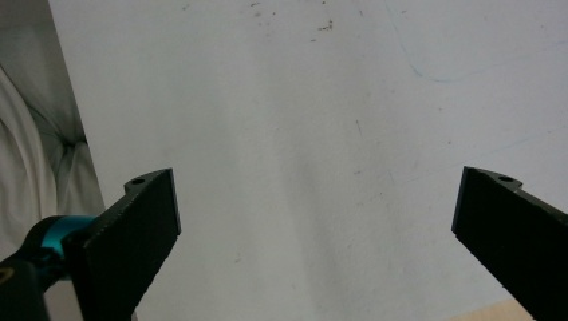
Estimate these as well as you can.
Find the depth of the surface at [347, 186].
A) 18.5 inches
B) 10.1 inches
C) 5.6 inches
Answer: B
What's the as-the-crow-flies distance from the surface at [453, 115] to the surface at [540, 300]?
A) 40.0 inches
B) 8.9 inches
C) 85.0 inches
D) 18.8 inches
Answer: B
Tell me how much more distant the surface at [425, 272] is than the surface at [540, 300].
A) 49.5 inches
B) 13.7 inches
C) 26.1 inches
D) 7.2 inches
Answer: D
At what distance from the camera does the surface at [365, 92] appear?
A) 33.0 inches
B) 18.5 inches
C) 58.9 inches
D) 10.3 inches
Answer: D
